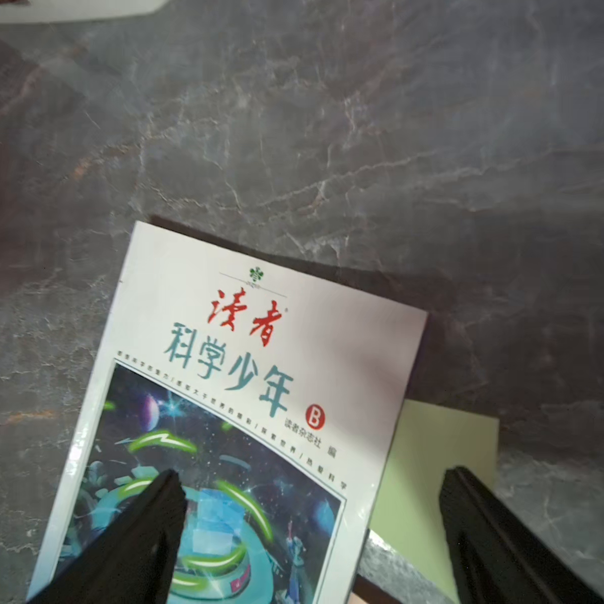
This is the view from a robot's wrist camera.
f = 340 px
Approaching the pale green sticky note seen at (433, 471) to sweep it apart from the magazine seen at (250, 391): come at it from the left or right, in camera terms?
1. right
2. left
-> 2
If the image were mirrored left to right before planning, on which side, left or right, would the pale green sticky note seen at (433, 471) appear?
1. left
2. right
-> 1
